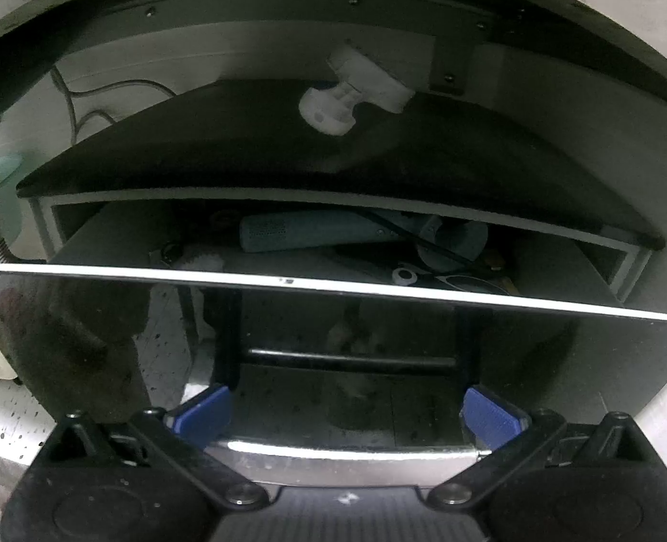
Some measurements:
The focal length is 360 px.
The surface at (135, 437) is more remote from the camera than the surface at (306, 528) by 1.1in.
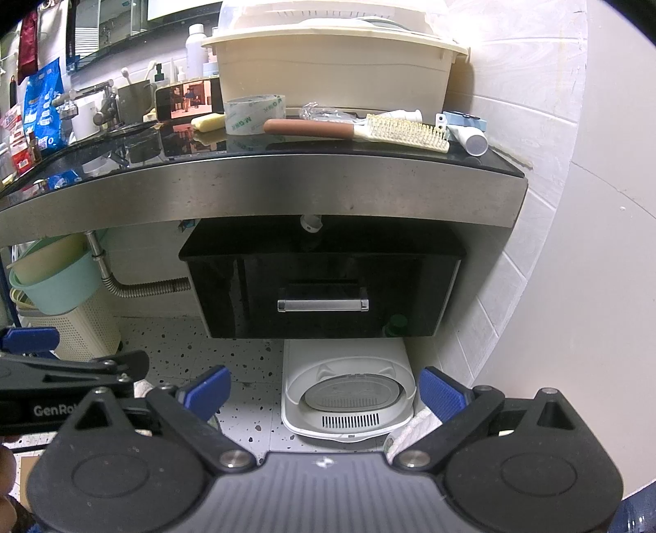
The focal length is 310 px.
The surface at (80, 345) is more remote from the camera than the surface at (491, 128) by 17.0in.
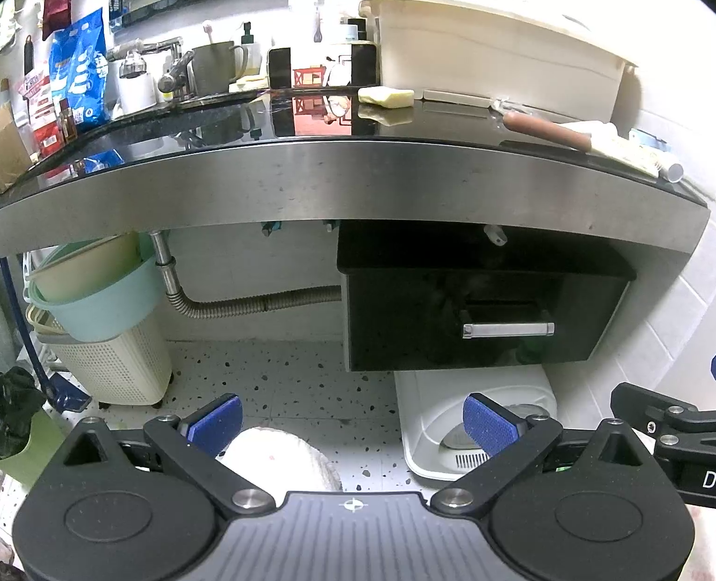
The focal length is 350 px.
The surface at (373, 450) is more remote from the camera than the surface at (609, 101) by 17.0in.
